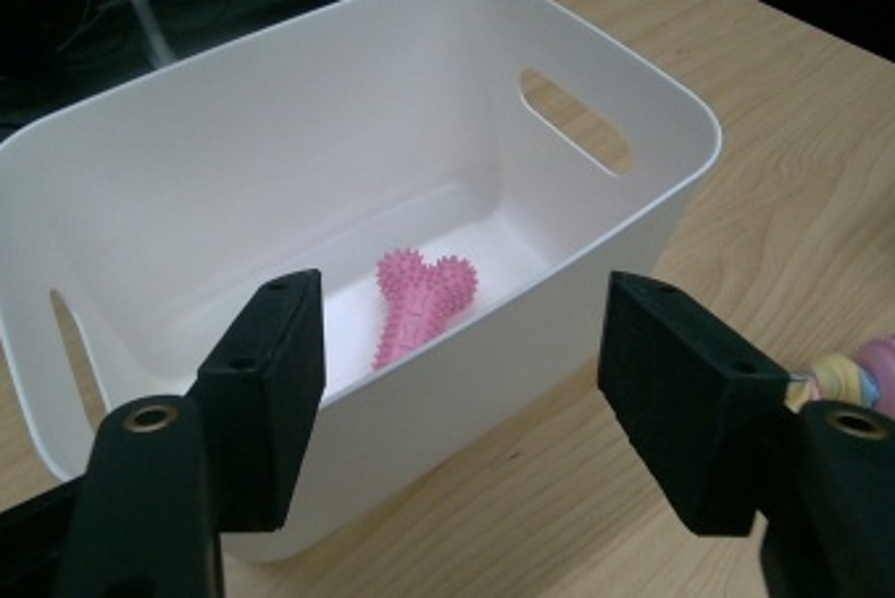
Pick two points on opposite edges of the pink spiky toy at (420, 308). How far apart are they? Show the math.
True size ≈ 4.5 cm
Opposite edges: (384, 307), (463, 310)
Size in the image = √((463 − 384)² + (310 − 307)²) = 79 px
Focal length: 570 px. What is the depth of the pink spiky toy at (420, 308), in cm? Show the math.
Distance = focal length × true size ÷ size in the image = 570 × 4.5 ÷ 79 = 32.5 cm
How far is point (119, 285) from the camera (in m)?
0.299
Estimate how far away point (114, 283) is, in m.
0.295
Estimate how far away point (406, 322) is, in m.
0.300
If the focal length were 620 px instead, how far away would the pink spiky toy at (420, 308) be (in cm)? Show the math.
Distance = focal length × true size ÷ size in the image = 620 × 4.5 ÷ 79 = 35.3 cm
